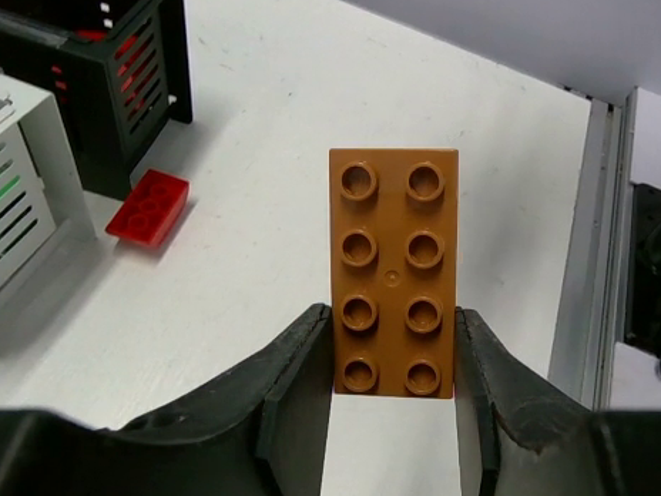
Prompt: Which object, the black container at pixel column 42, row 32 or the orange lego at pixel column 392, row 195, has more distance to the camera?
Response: I'd go with the black container.

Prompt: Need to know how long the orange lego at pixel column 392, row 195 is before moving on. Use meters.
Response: It's 0.061 meters long.

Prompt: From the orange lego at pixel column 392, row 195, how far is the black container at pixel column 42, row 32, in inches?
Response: Somewhere around 12.2 inches.

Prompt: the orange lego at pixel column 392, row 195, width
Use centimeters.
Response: I'd say 3.0 centimeters.

